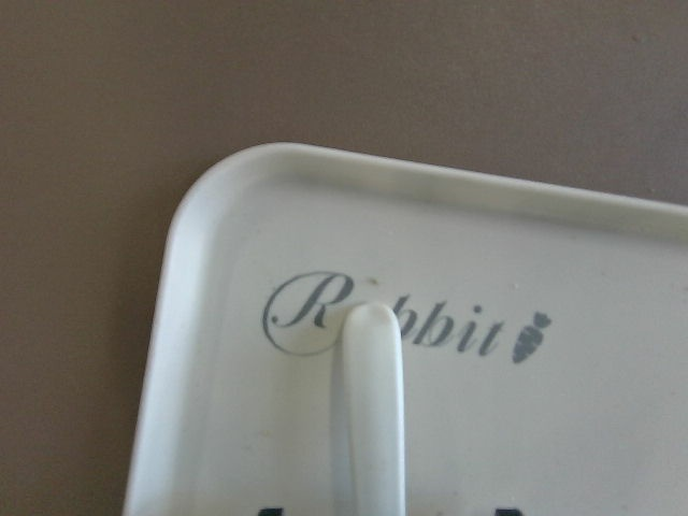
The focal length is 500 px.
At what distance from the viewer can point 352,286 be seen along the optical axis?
15.5 cm

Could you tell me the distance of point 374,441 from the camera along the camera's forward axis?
0.463ft

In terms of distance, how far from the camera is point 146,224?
0.159m

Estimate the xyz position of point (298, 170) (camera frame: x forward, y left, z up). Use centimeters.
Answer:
(15.0, 1.4, 2.6)

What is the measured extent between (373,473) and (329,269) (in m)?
0.060

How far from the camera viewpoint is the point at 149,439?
14.8 cm

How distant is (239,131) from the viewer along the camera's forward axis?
0.158 m

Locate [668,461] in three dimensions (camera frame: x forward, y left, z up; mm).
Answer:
(152, -99, -63)

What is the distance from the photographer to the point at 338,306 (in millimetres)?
155

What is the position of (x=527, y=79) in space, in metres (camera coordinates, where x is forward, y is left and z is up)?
(0.154, -0.057, 0.055)

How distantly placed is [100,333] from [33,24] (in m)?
0.102

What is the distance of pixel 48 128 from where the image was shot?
160mm

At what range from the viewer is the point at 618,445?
152 millimetres

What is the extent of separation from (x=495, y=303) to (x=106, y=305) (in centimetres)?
12.3

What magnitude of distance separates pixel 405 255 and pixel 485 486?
0.076m

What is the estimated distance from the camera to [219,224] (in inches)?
6.01

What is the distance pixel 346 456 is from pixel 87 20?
6.35 inches

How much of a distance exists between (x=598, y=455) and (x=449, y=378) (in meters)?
0.051
